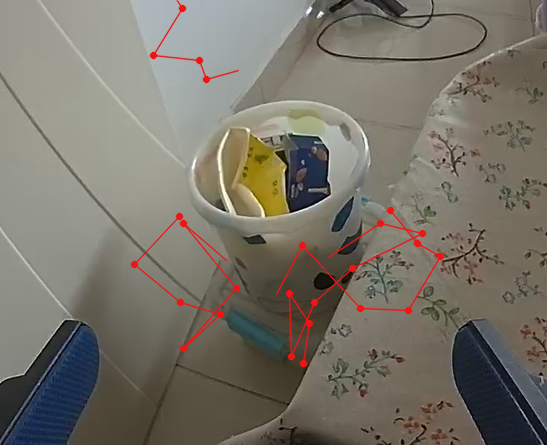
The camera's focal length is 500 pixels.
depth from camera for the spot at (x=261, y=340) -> 608 mm.
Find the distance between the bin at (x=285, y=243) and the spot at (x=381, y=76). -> 802 mm.
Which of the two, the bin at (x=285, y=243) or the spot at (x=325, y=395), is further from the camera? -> The bin at (x=285, y=243).
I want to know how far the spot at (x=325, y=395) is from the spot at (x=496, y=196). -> 239 mm.
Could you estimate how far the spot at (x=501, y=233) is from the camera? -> 396 mm.
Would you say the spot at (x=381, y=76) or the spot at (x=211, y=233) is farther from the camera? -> The spot at (x=381, y=76).
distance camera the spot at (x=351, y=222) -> 492 mm.
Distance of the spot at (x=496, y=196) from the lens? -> 422 mm.
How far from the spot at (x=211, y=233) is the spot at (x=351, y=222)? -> 333 mm.
